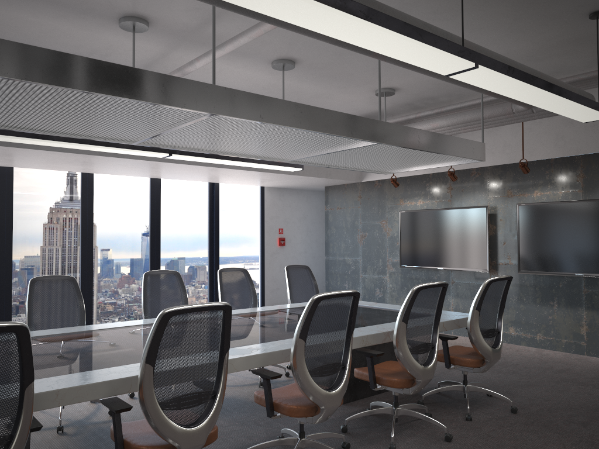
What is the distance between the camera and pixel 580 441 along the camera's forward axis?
12.3 feet

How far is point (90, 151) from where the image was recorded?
6426 millimetres

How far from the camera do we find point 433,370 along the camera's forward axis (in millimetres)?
3817

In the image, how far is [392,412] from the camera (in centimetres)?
398

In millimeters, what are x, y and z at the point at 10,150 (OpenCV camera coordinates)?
(-3378, -866, 6070)

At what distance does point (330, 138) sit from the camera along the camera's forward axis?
430 centimetres

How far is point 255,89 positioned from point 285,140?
2303mm

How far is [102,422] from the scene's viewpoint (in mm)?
4206

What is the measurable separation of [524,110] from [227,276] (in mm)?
3604

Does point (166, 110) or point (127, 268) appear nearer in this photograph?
point (166, 110)

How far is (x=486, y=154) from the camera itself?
25.0 feet

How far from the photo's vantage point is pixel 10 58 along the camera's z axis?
8.62 feet

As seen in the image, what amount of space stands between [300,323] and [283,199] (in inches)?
305

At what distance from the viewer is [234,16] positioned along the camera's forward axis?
4.36m

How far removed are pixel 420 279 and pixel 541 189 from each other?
2399mm

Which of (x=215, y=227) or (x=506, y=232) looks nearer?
(x=506, y=232)

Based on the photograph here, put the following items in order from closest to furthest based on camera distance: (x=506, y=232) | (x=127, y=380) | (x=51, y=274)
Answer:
(x=127, y=380) → (x=506, y=232) → (x=51, y=274)

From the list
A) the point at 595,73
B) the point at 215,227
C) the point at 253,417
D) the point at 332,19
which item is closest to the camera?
the point at 332,19

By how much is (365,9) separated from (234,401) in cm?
363

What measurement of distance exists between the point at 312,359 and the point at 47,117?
2.41 m

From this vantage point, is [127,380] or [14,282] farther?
[14,282]

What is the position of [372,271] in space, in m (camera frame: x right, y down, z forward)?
(1.31, 0.84, 9.28)

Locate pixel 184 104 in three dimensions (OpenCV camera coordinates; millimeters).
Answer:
(-719, -752, 3245)
